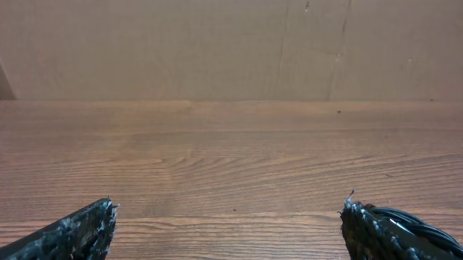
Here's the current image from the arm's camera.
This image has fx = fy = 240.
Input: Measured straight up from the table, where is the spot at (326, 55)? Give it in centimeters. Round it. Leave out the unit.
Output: 12
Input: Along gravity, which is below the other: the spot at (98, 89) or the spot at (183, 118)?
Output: spot at (183, 118)
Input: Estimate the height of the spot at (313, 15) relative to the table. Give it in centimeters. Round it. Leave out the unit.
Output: 21
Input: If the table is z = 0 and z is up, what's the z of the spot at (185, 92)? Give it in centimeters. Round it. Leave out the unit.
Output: 2
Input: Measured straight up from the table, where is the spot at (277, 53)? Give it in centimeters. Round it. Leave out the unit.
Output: 12
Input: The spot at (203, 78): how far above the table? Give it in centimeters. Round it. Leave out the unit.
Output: 6
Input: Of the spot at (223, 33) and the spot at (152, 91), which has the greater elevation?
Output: spot at (223, 33)
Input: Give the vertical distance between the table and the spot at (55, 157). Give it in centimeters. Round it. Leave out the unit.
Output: 0
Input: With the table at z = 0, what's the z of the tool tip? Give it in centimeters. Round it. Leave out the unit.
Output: 17
